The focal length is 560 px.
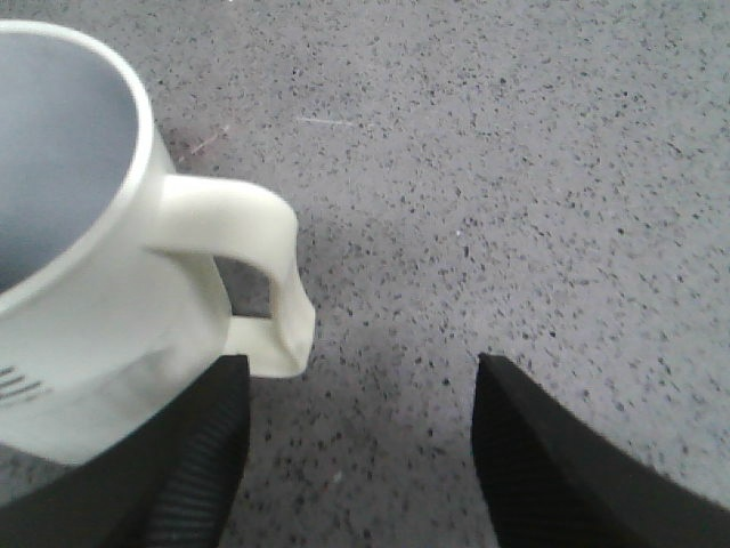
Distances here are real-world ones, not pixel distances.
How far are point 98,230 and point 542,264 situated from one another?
0.500ft

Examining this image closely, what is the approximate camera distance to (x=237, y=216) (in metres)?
0.116

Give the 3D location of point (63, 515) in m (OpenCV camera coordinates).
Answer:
(-0.035, 0.030, 0.066)

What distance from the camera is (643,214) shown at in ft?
0.702

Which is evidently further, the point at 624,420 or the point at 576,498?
the point at 624,420

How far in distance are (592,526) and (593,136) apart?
0.199m

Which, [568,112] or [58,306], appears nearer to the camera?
[58,306]

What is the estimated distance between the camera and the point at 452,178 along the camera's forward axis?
0.224m

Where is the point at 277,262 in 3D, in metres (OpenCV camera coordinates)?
(-0.018, 0.000, 0.118)

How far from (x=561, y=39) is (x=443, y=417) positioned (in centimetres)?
18.8

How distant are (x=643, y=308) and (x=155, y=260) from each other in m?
0.160

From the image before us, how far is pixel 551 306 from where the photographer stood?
0.195 m

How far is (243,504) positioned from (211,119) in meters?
0.155

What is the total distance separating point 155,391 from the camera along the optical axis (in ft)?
0.476

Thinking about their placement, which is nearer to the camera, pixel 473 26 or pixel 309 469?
pixel 309 469

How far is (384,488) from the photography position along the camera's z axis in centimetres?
16.5

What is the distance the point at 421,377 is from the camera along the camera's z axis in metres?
0.182

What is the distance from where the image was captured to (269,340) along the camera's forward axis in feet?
0.568

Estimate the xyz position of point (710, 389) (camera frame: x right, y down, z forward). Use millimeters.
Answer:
(110, 41, 179)

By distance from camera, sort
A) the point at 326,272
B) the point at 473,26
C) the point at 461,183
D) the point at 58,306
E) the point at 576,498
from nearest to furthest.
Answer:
the point at 576,498
the point at 58,306
the point at 326,272
the point at 461,183
the point at 473,26

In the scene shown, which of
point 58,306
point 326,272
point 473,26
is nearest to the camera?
point 58,306

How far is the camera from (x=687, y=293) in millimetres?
197
